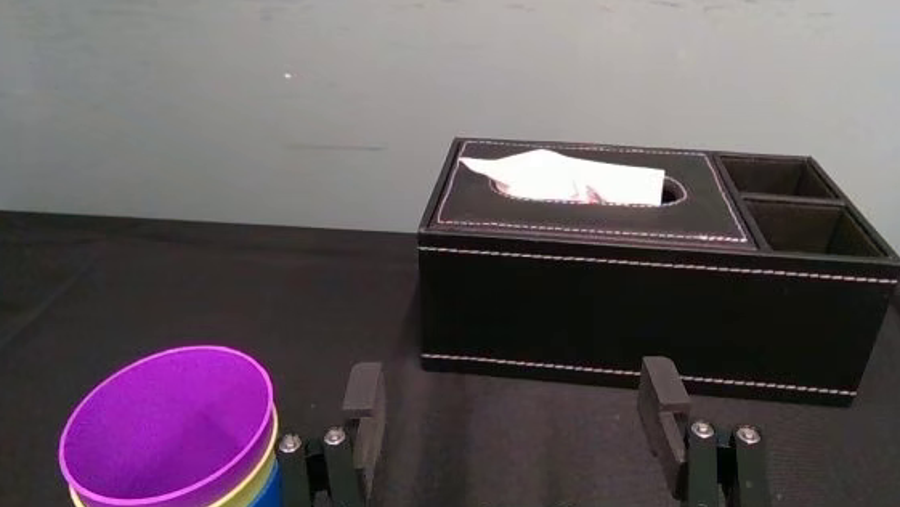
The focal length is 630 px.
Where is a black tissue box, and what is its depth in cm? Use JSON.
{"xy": [756, 279], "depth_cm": 31.3}
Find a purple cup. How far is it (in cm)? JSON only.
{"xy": [167, 435], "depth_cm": 23.7}
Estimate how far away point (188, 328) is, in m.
0.399
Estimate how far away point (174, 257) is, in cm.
46.9
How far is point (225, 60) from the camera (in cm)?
73.5
